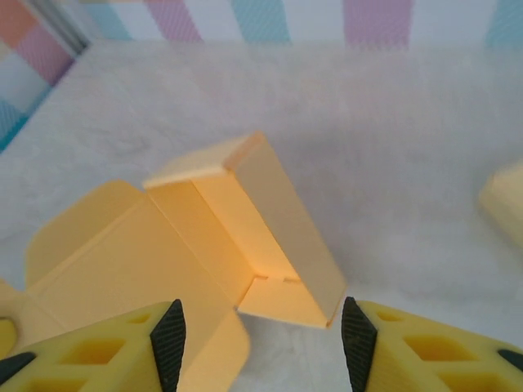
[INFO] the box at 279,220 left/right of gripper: Right
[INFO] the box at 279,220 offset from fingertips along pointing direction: 11 cm
